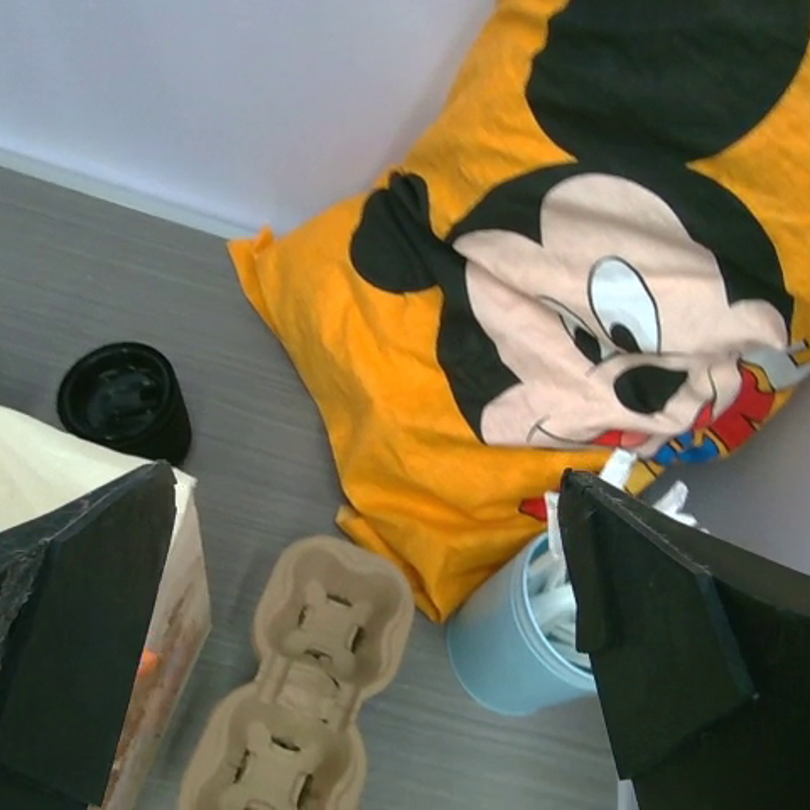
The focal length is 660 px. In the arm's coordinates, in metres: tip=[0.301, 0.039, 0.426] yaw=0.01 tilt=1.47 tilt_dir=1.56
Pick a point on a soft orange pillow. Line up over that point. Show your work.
Soft orange pillow: at (652, 201)
Going straight down, the gripper lands at: (255, 728)
Offset right in the image ≈ 0.196 m
Offset up in the image ≈ 0.262 m
Image right, in the arm's axes = (cos(yaw), sin(yaw)) = (cos(0.01), sin(0.01)) = (1.000, 0.010)
Image up, in the arm's axes = (-sin(yaw), cos(yaw)) = (-0.010, 1.000)
Move = offset right × image right + offset up × image up = 0.196 × (1.000, 0.010) + 0.262 × (-0.010, 1.000) = (0.193, 0.264) m
Goal = tip + move = (0.301, 0.039) + (0.193, 0.264) = (0.494, 0.303) m
Distance to move = √(0.193² + 0.264²) = 0.327 m
Lined up already (within 0.02 m)? 0.327 ≥ 0.02, so no
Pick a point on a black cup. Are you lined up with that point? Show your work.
Black cup: at (120, 397)
Going straight down, the gripper lands at: (255, 728)
Offset right in the image ≈ -0.131 m
Offset up in the image ≈ 0.224 m
Image right, in the arm's axes = (cos(yaw), sin(yaw)) = (cos(0.01), sin(0.01)) = (1.000, 0.010)
Image up, in the arm's axes = (-sin(yaw), cos(yaw)) = (-0.010, 1.000)
Move = offset right × image right + offset up × image up = -0.131 × (1.000, 0.010) + 0.224 × (-0.010, 1.000) = (-0.133, 0.223) m
Goal = tip + move = (0.301, 0.039) + (-0.133, 0.223) = (0.168, 0.262) m
Distance to move = √((-0.133)² + 0.223²) = 0.260 m
Lined up (within 0.02 m)? 0.260 ≥ 0.02, so no
